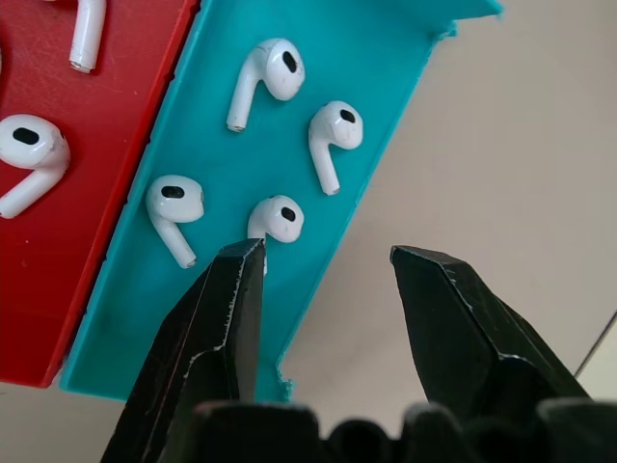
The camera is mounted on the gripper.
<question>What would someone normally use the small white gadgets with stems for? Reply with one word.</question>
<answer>Listening</answer>
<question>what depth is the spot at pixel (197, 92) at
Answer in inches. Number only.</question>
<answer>5</answer>
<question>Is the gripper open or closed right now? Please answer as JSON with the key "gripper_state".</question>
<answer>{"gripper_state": "open"}</answer>
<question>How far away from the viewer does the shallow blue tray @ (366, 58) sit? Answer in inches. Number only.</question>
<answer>5</answer>
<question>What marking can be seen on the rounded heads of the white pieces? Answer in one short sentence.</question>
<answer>Each visible rounded head has a dark oval patch on it.</answer>
